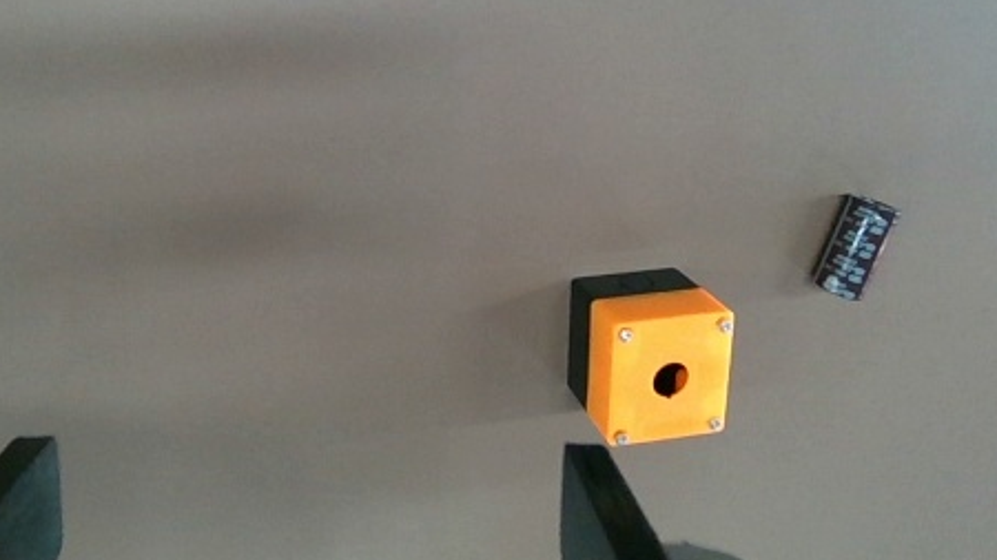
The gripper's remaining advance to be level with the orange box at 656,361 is 30.5 centimeters.
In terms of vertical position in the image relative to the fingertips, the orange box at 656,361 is further up.
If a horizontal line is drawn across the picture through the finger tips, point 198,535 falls below it.
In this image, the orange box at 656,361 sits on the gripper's right.
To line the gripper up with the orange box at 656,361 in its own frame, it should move 17.1 centimeters right and 9.3 centimeters down.
